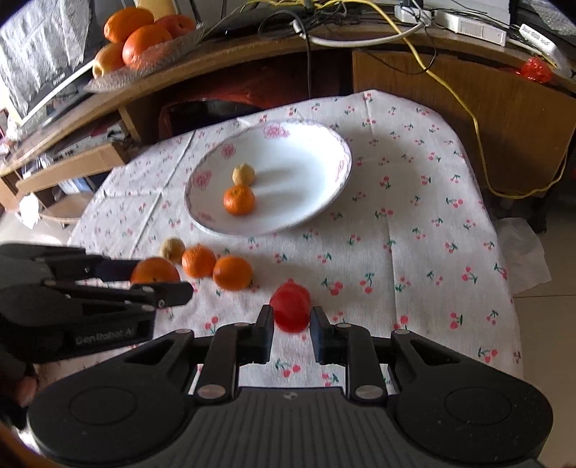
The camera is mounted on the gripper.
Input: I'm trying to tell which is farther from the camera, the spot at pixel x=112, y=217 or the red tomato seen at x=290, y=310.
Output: the spot at pixel x=112, y=217
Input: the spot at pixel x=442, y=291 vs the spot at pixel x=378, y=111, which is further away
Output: the spot at pixel x=378, y=111
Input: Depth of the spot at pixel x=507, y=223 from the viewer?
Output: 49.3 centimeters
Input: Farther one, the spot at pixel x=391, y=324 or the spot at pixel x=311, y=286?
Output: the spot at pixel x=311, y=286
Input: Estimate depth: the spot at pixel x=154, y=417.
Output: 4.4 centimeters
